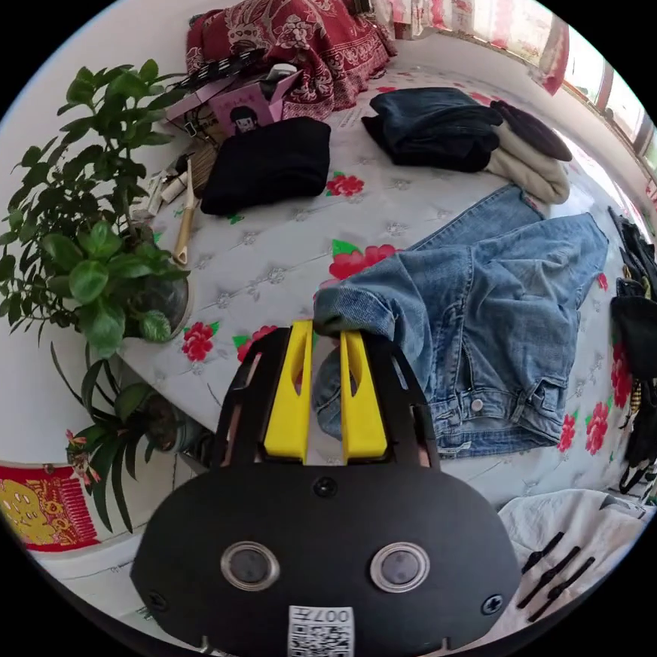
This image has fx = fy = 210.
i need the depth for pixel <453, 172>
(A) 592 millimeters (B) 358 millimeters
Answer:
B
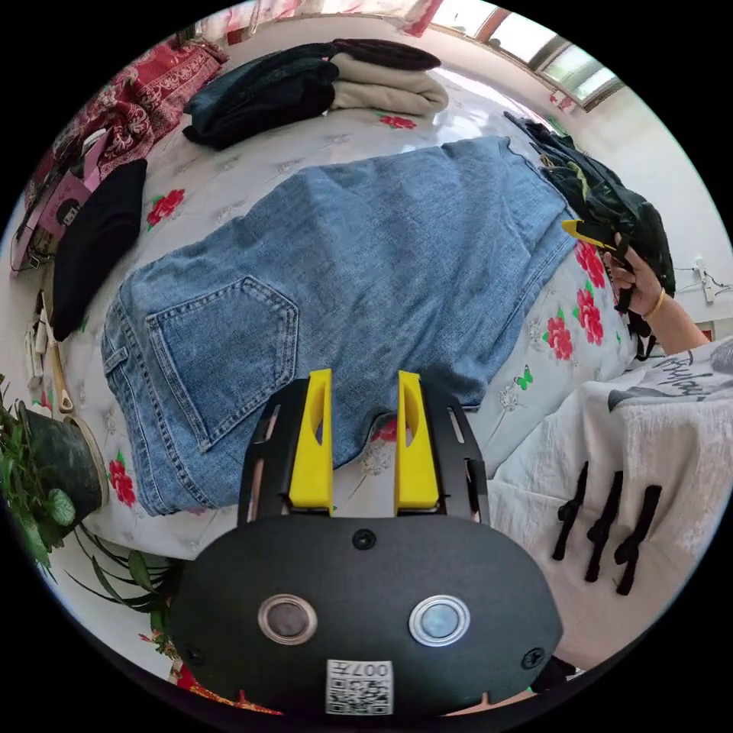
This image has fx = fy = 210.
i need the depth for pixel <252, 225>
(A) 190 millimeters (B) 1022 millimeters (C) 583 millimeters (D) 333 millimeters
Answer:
A
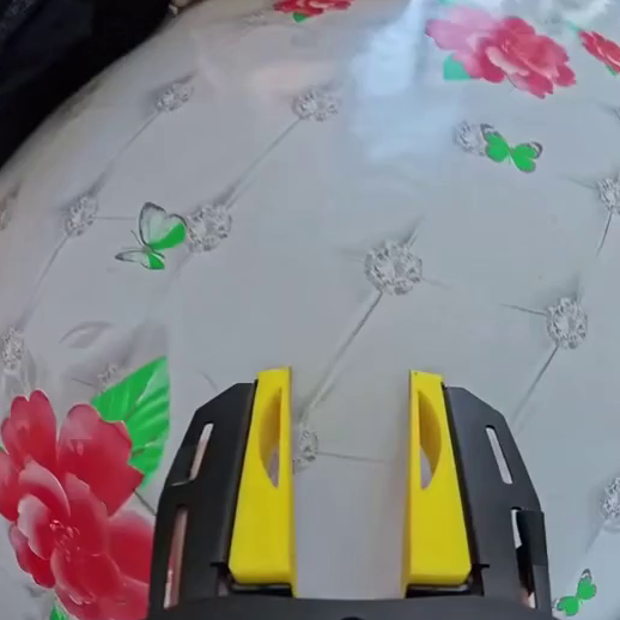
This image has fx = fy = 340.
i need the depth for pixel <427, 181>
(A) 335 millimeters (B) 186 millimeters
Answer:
B
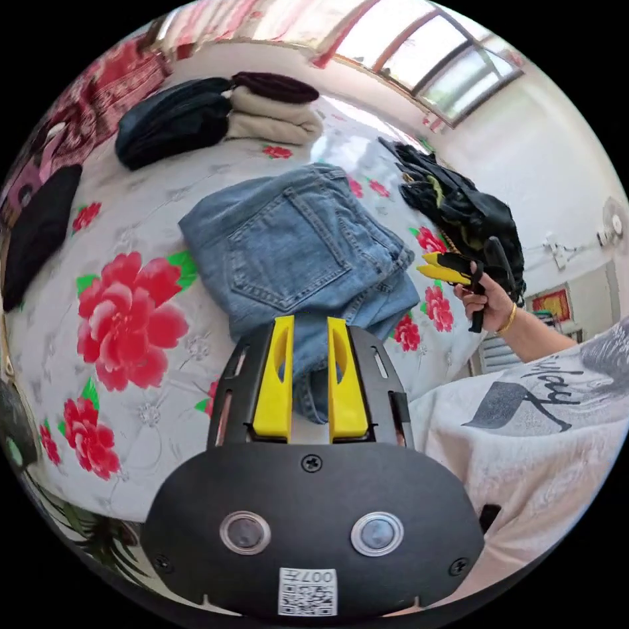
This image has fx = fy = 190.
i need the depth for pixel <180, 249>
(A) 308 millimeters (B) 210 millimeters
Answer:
B
